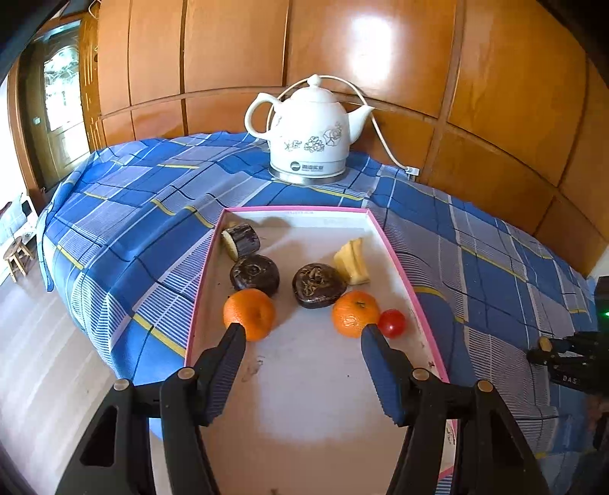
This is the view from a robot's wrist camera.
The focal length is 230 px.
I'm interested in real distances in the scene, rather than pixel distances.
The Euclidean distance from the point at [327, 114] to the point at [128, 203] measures 15.6 in.
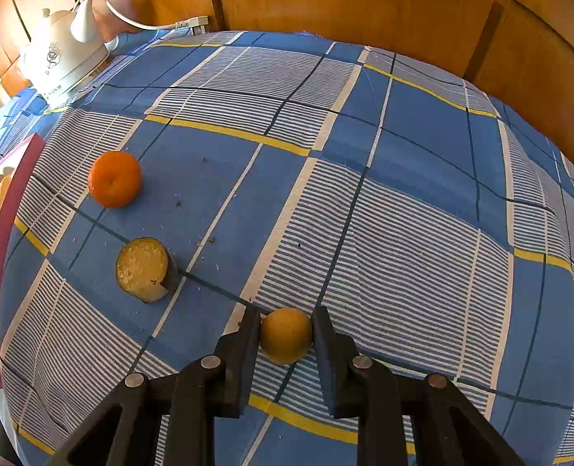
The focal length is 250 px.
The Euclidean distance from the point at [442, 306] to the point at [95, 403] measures 9.0 in.
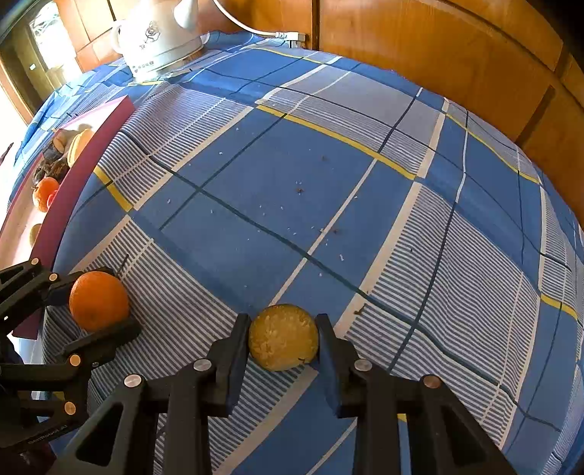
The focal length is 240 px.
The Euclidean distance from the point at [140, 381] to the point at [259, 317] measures 2.4 in.
